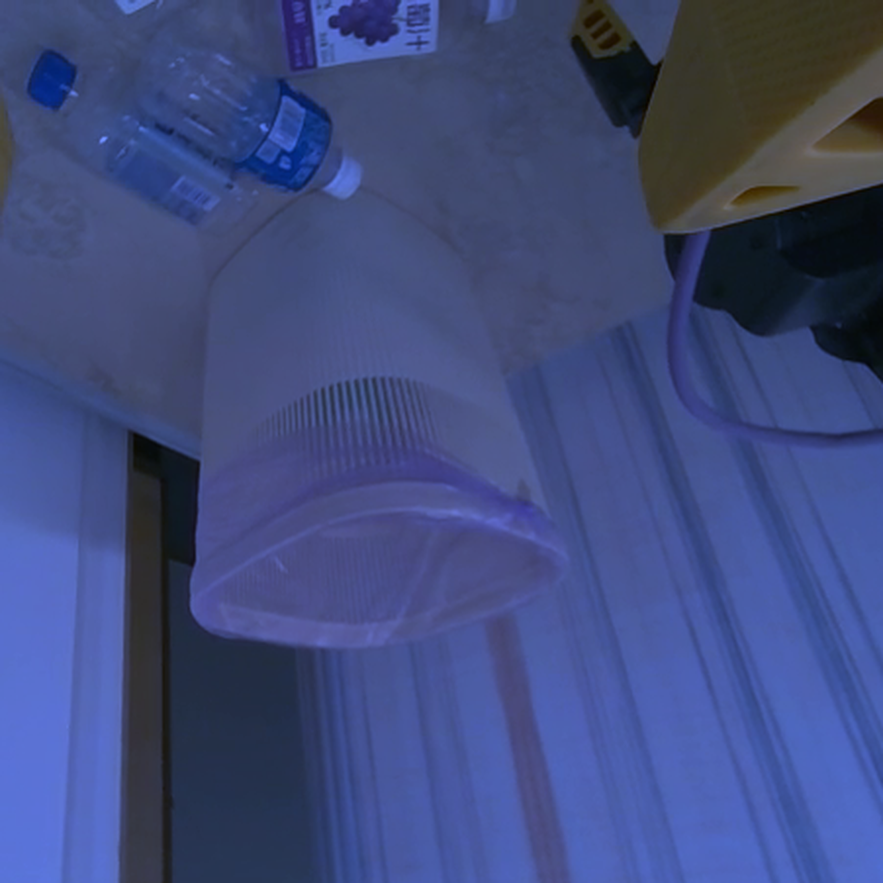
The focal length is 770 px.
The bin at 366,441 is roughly 0.25 meters across.
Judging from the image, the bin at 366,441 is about 0.38 meters long.
